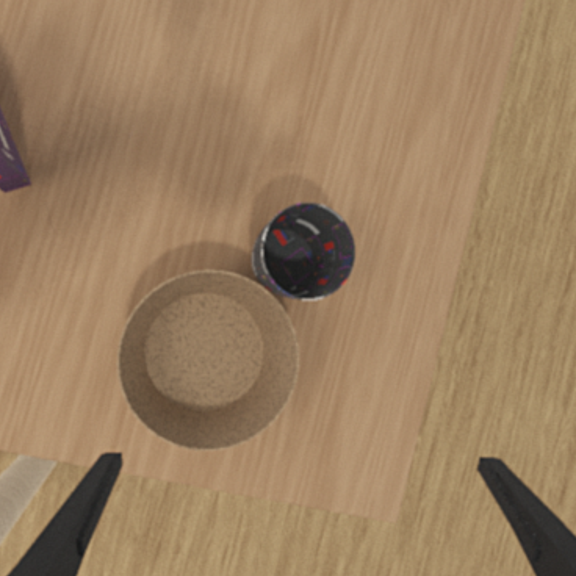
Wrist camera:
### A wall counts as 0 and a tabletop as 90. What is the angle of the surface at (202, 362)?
90°

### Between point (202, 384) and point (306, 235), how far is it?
20.1 cm

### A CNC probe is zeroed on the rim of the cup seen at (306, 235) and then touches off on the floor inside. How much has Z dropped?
10.5 cm

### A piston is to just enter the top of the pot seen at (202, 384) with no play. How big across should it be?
16.6 cm

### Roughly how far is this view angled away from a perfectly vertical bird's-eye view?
14°

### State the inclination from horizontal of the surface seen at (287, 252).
0°

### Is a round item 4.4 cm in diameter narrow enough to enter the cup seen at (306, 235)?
yes

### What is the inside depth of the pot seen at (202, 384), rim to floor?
7.5 cm

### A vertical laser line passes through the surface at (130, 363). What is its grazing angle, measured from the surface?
14°

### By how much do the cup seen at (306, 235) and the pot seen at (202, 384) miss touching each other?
0.5 cm

